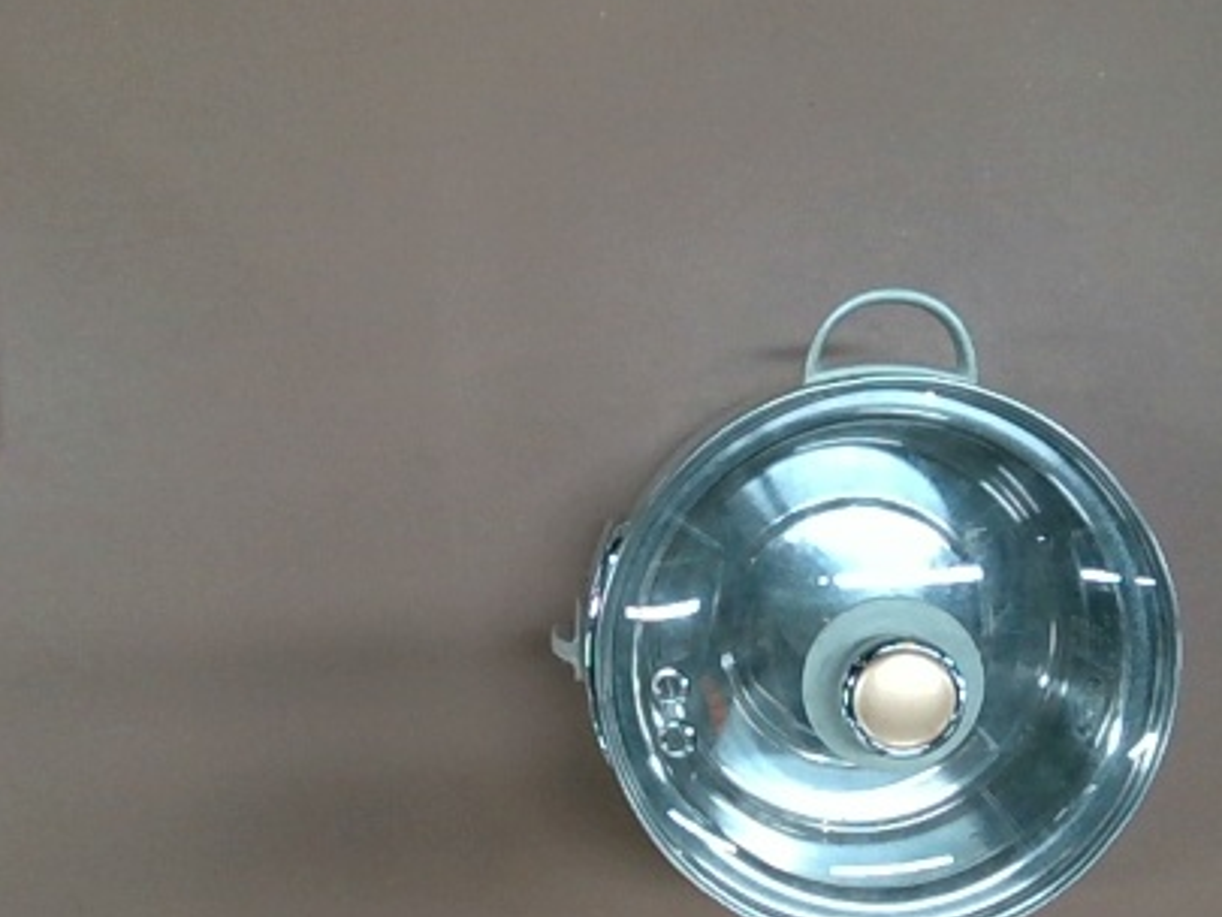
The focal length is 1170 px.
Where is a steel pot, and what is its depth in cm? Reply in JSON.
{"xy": [870, 644], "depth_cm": 43.2}
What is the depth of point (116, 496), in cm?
61.4
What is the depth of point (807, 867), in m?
0.529
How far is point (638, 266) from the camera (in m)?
0.592
